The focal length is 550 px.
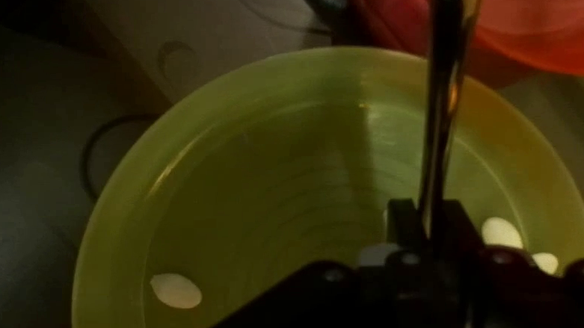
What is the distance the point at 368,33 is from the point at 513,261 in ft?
0.585

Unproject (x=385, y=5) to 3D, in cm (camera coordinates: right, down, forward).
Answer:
(4.7, -8.0, 27.5)

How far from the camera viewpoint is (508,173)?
0.664 feet

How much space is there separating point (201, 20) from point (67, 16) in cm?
6.5

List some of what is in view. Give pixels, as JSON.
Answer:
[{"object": "spoon", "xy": [445, 84]}, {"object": "plate", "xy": [280, 196]}]

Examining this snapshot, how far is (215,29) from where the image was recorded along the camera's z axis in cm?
28.6

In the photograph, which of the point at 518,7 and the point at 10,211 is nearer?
the point at 518,7

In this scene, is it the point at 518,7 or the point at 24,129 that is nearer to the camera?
the point at 518,7

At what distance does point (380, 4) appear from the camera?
27.5cm

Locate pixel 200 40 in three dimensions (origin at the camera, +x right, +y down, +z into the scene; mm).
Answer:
(-46, -63, 286)

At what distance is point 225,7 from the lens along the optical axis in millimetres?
285

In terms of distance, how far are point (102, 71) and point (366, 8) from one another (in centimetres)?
13.7

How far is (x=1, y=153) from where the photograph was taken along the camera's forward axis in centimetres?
28.6

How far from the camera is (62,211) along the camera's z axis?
0.290 m

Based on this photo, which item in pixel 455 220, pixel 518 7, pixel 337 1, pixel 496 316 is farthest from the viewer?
pixel 337 1

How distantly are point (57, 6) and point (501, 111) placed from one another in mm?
218

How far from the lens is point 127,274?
0.205m

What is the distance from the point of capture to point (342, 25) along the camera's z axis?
0.933 feet
